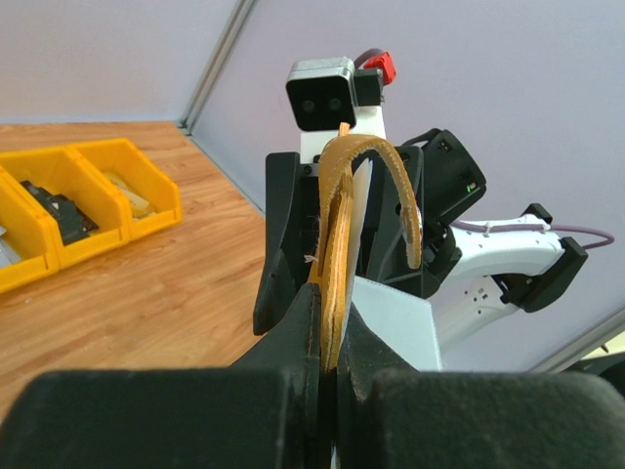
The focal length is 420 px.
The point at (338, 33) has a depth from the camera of 89.6 cm.
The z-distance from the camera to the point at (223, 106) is 108.8 cm.
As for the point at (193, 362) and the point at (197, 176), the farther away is the point at (197, 176).
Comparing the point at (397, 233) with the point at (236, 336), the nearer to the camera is the point at (397, 233).
